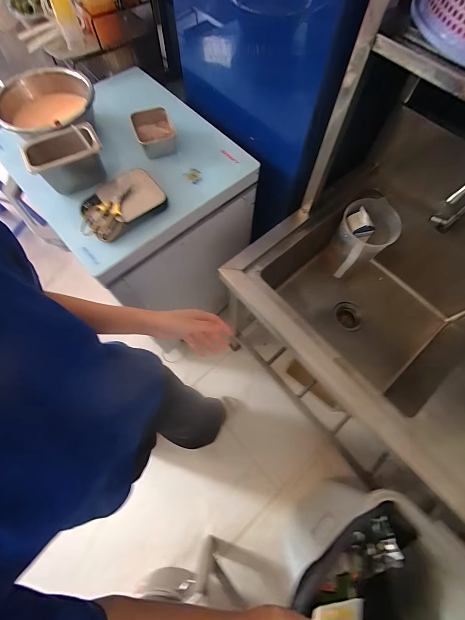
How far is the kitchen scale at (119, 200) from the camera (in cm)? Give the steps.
Edges: (81, 231), (157, 184)
True size ~ 22.3 cm
Size in pixels = sqrt((157 - 81)**2 + (231 - 184)**2) = 89 px
Focal length ~ 270 px
Depth = focal length * true size / size in pixels = 270 * 22.3 / 89 = 67.7 cm
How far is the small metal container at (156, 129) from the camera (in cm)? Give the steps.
Edges: (146, 109), (164, 156)
True size ~ 14.3 cm
Size in pixels = sqrt((164 - 146)**2 + (156 - 109)**2) = 50 px
Depth = focal length * true size / size in pixels = 270 * 14.3 / 50 = 77.2 cm
